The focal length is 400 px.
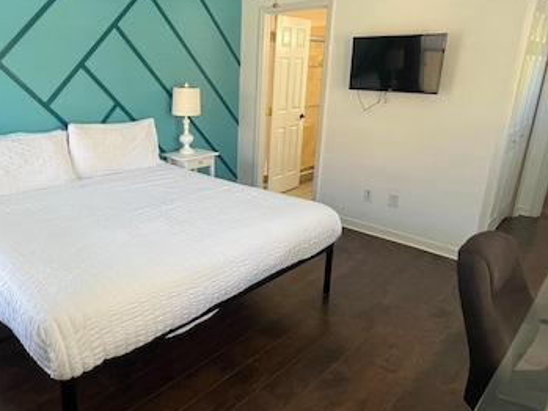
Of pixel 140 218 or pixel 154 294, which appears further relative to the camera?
pixel 140 218

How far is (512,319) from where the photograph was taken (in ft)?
5.59

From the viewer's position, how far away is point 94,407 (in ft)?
5.67

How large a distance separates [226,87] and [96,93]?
1668 millimetres

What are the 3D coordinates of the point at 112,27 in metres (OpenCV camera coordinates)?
(-1.44, -1.57, 3.22)

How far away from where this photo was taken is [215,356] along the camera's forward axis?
2153mm

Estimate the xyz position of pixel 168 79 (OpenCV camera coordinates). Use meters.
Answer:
(-1.09, -1.28, 3.84)

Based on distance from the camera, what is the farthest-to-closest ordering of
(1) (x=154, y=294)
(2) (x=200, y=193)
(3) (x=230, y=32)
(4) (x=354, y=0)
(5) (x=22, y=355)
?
(3) (x=230, y=32) → (4) (x=354, y=0) → (2) (x=200, y=193) → (5) (x=22, y=355) → (1) (x=154, y=294)

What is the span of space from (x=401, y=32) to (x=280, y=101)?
157cm

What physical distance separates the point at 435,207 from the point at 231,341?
2.25 meters

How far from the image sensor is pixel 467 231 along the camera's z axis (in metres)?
3.60

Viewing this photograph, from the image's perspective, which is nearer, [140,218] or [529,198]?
[140,218]

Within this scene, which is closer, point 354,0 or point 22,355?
point 22,355

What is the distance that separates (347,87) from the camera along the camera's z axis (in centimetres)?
389

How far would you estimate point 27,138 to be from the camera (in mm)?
2651

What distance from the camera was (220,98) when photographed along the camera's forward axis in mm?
4495

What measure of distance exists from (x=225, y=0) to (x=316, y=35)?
5.26 feet

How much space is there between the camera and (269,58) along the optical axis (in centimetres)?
447

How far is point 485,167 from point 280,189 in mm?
2327

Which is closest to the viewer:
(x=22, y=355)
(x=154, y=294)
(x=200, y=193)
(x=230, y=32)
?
(x=154, y=294)

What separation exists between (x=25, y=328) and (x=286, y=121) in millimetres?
4036

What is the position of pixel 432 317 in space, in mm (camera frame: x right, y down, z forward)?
(938, 696, 2767)

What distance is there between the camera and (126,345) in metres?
1.49
